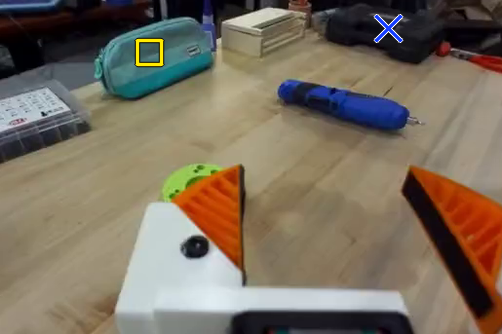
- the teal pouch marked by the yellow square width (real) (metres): 0.104
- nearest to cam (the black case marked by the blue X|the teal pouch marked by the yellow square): teal pouch
